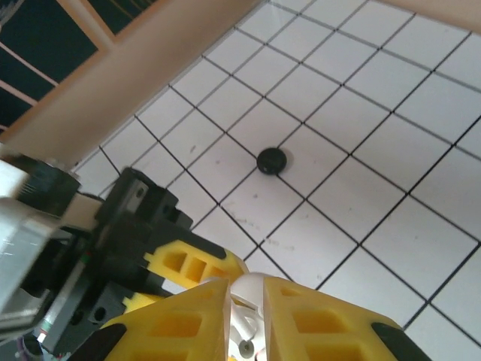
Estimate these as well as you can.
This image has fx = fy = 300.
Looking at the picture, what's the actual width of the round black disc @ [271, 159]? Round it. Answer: Around 5 cm across.
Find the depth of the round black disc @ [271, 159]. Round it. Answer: That's 48 cm.
